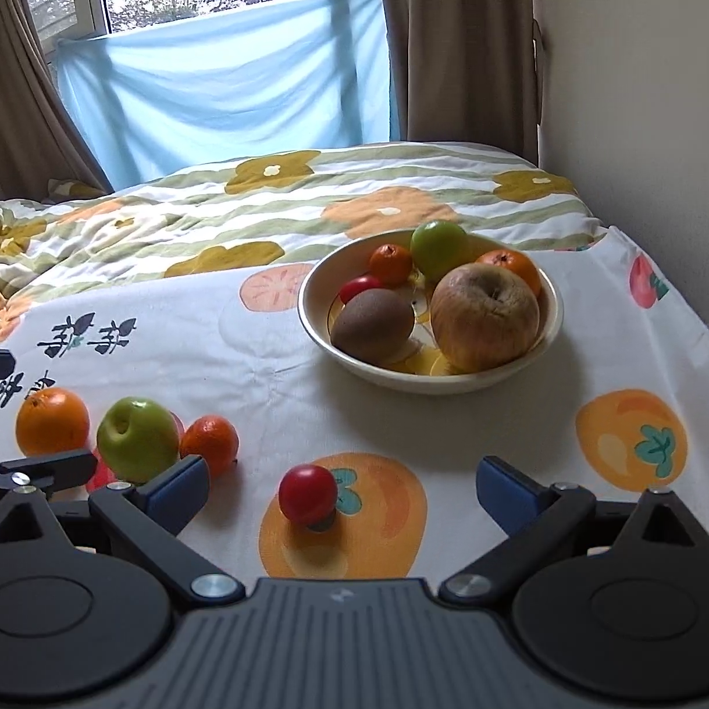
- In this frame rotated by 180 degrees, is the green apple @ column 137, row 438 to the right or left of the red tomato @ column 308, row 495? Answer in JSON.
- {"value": "right"}
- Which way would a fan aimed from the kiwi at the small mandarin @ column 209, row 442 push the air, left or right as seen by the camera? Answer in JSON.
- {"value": "left"}
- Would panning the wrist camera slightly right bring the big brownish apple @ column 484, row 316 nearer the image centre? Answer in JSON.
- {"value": "yes"}
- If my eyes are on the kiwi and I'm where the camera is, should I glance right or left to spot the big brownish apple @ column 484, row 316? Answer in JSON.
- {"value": "right"}
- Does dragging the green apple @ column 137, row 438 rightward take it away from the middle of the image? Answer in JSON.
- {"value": "no"}
